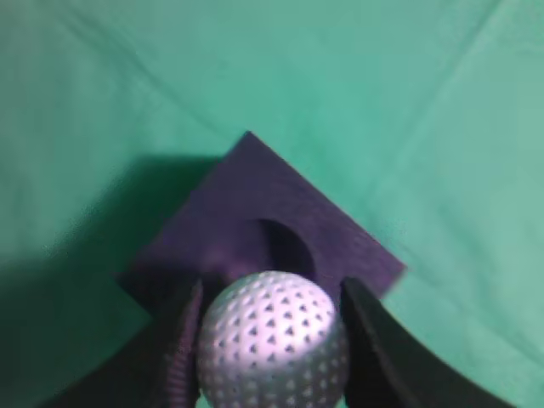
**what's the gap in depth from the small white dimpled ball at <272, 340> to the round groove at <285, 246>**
I'd say 6.5 centimeters.

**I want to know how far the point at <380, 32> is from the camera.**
Roughly 25.5 centimeters from the viewpoint.

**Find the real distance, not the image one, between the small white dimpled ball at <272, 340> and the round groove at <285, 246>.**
It's about 6.6 centimeters.

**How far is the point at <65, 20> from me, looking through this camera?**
The point at <65, 20> sits about 26.6 centimeters away.

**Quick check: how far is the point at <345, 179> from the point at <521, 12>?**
Somewhere around 14.5 centimeters.

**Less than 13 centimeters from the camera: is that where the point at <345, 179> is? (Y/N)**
N.

